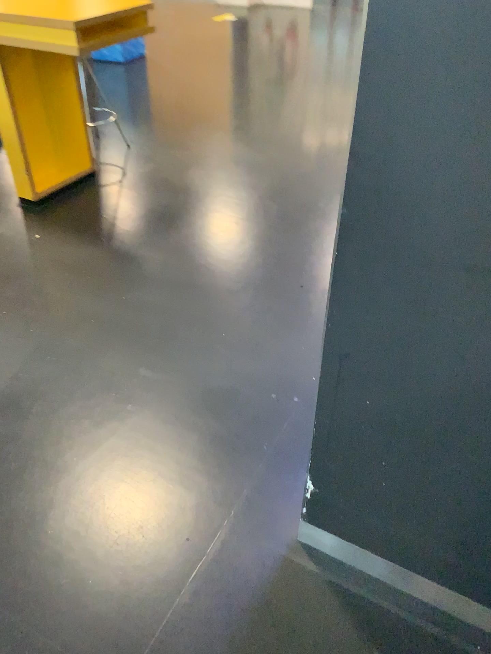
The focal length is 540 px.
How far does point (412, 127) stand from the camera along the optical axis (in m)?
0.69

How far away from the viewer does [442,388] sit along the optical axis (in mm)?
895

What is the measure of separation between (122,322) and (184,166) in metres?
1.43

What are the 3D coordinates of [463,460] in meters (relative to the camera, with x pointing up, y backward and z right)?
(-0.25, -0.96, 0.39)

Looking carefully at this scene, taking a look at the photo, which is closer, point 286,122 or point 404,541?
point 404,541

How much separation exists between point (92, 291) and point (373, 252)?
1.59m

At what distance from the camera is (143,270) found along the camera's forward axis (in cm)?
230

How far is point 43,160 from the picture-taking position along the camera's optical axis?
2838 mm

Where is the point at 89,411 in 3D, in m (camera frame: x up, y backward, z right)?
(-0.28, -1.69, -0.48)

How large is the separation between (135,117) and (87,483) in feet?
9.80

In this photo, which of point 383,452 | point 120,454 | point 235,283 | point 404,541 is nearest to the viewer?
point 383,452

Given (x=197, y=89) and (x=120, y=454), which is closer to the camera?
(x=120, y=454)

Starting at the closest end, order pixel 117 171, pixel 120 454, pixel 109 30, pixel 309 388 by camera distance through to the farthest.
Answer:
pixel 120 454 < pixel 309 388 < pixel 109 30 < pixel 117 171

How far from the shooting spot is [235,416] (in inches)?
66.0

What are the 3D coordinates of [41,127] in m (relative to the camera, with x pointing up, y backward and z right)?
(0.98, -2.78, -1.04)

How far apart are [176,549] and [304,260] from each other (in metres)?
1.38

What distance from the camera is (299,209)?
8.97ft

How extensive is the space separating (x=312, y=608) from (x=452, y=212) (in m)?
0.95

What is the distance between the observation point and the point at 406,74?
0.65m

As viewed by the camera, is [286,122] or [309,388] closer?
[309,388]

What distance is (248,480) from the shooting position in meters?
1.50

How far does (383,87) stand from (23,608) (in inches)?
50.9

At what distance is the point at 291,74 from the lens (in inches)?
181
